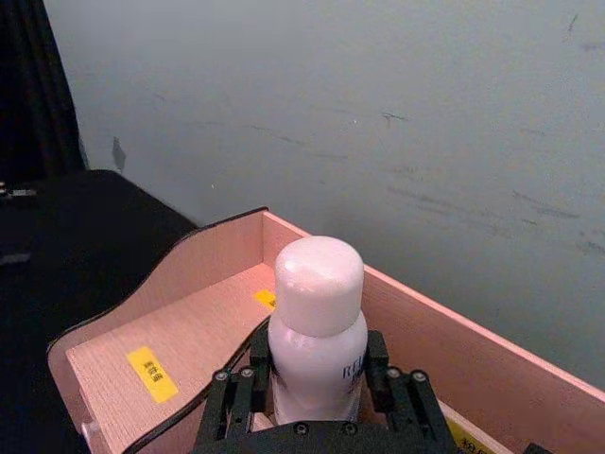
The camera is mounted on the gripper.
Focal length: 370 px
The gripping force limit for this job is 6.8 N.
### What's the z-distance of the point near column 320, row 331 from the camera? (in centimetres)
It's about 13.4 centimeters away.

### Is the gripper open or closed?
The gripper is partly open, with its jaws on either side of a white bottle.

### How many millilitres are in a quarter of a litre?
There are 250 millilitres in a quarter of a litre.

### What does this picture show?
A white bottle with a rounded cap stands between the dark jaws of a gripper, in front of a pinkish wooden box-like structure by a grey wall.

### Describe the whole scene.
A pinkish wooden structure with a curved side and yellow labels sits against a scuffed grey-blue wall, with a black surface to the left. In the foreground, a dark gripper has a white bottle between its jaws.

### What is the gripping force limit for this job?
The gripping force limit is 6.8 N.

